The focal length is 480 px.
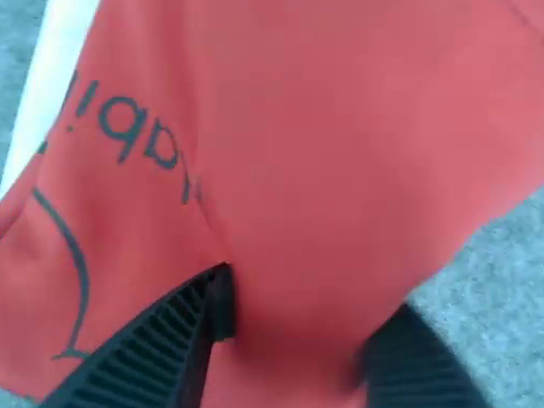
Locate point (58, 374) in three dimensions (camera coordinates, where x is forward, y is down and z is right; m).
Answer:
(0.154, 0.054, -0.067)

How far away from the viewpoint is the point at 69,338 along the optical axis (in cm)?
15.2

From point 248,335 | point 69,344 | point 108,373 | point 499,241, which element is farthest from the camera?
point 499,241

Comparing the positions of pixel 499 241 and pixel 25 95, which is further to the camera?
pixel 499 241

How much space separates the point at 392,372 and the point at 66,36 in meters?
0.142

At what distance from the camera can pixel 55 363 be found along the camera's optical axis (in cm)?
15.4

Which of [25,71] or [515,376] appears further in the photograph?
[515,376]

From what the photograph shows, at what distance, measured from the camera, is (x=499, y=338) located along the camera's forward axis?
7.58 inches

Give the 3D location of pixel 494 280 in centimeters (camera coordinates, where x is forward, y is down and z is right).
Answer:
(19.0, 3.0, 8.8)

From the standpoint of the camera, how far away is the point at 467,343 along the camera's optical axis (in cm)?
19.2

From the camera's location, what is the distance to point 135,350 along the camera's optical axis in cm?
9.5

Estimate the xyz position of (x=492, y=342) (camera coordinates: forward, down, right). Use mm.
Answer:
(192, 55, 88)

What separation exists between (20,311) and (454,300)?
0.155 metres

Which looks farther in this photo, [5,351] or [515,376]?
[515,376]

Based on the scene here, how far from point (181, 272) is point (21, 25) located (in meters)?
0.104

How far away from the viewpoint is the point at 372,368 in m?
0.093

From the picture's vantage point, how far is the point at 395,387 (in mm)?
88

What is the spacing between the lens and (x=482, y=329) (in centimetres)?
19.2

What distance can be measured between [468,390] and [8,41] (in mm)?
174

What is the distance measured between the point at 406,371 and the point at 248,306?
0.049 meters

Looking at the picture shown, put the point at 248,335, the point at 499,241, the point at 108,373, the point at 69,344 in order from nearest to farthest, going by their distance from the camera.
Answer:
1. the point at 108,373
2. the point at 248,335
3. the point at 69,344
4. the point at 499,241

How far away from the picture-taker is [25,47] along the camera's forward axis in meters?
0.168
